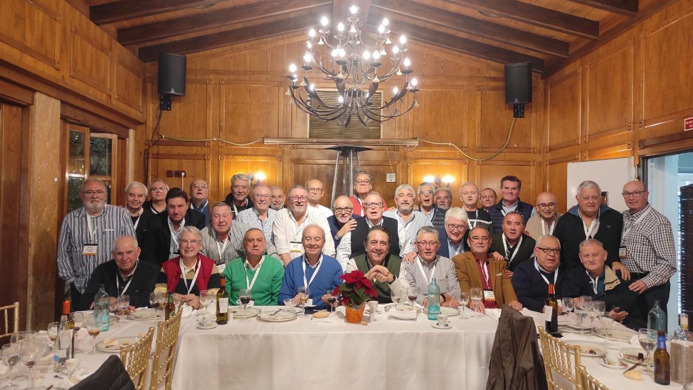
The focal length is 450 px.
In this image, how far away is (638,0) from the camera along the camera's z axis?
5.25 metres

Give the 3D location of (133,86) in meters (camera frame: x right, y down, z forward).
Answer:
(-3.28, -1.67, 6.96)

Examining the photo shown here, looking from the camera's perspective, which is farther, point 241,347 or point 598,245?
point 598,245

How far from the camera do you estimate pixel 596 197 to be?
4094 mm

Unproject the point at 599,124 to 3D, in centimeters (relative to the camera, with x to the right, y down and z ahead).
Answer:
(346, -97, 618)

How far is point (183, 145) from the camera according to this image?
7555mm

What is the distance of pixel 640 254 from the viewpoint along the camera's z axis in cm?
395

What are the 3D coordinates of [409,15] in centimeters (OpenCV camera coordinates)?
(92, -259, 653)

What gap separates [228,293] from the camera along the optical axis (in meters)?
3.78

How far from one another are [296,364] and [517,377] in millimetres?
1332

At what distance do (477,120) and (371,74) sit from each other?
3.90m

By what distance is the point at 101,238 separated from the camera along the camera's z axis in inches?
167

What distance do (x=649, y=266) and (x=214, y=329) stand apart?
11.9ft

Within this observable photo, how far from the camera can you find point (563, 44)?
6832 millimetres

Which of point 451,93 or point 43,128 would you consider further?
point 451,93

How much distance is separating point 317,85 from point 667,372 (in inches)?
258

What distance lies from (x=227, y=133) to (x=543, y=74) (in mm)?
5470

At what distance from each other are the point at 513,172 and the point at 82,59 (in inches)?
259

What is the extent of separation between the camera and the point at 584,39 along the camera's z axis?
6.36 meters

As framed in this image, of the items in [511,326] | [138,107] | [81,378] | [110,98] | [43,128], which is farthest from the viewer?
[138,107]

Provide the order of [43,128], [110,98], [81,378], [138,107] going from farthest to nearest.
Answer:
[138,107]
[110,98]
[43,128]
[81,378]

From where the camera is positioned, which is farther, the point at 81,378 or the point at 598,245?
the point at 598,245

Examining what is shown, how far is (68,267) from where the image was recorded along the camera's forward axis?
4.15 m
